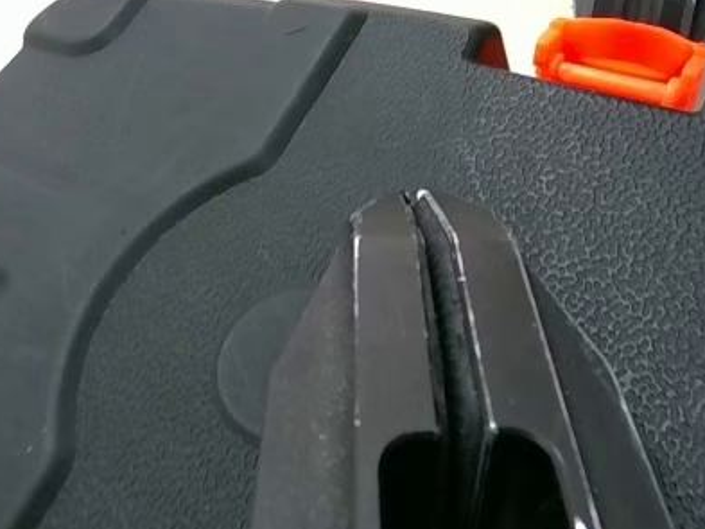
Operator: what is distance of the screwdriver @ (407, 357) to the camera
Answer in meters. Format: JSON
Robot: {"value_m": null}
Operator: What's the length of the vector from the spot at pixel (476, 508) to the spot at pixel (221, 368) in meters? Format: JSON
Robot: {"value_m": 0.045}
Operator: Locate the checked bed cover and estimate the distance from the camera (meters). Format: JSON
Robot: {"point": null, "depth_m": null}
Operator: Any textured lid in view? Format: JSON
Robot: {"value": true}
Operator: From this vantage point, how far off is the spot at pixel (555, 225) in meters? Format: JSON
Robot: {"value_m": 0.100}
